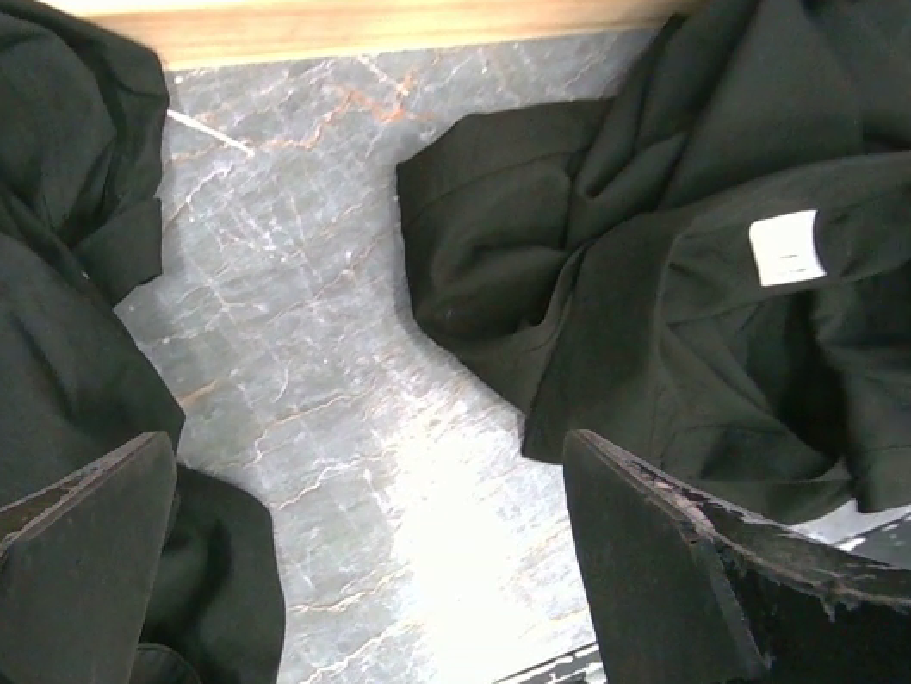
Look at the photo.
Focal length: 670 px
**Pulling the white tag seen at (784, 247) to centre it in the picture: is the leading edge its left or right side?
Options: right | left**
left

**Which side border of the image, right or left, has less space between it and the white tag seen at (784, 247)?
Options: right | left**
right

